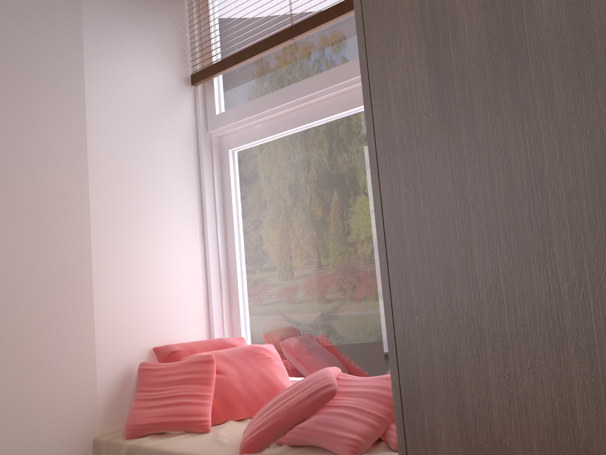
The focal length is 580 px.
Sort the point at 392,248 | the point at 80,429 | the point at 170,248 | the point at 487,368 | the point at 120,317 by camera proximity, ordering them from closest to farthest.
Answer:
the point at 487,368 < the point at 392,248 < the point at 80,429 < the point at 120,317 < the point at 170,248

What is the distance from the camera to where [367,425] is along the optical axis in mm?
1729

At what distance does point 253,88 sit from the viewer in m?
2.75

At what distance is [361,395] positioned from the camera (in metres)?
1.88

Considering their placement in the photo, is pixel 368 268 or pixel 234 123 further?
pixel 234 123

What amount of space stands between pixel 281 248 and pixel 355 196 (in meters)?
0.48

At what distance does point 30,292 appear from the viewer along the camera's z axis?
2244 mm

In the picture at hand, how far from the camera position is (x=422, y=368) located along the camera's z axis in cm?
138

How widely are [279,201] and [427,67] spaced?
1.39 m

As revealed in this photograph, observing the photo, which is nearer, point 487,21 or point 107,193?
point 487,21

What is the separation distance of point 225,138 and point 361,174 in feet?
2.84

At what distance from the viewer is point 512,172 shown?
125 centimetres

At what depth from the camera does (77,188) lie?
7.88 ft

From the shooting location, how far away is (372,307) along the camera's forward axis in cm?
234

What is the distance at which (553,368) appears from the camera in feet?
3.89

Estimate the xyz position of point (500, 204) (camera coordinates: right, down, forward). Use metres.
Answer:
(0.44, -0.05, 1.27)

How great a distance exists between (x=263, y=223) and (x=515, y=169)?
5.42 ft

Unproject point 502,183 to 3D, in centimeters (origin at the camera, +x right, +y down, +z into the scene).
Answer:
(44, -10, 127)

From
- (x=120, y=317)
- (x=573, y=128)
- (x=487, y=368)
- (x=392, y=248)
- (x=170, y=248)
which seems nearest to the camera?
(x=573, y=128)

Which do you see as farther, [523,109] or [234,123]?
[234,123]

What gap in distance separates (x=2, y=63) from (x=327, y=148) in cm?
135

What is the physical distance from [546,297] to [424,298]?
285 mm

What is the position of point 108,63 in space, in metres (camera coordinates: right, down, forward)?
(-0.87, -0.73, 2.58)
